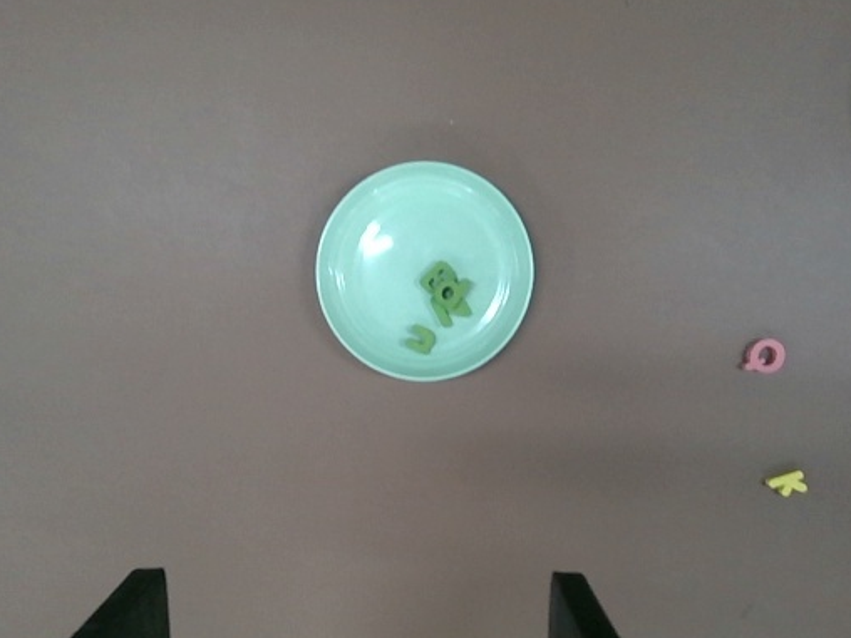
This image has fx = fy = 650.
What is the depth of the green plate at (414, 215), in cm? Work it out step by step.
True size: about 20.0 cm
Edge pixels: (425, 163), (425, 380)
Size in pixels = 380 - 163 = 217 px
Depth = focal length * true size / size in pixels = 650 * 20.0 / 217 = 59.9 cm
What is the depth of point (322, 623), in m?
0.678
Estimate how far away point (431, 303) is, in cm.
62.1
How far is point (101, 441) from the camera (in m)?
0.657
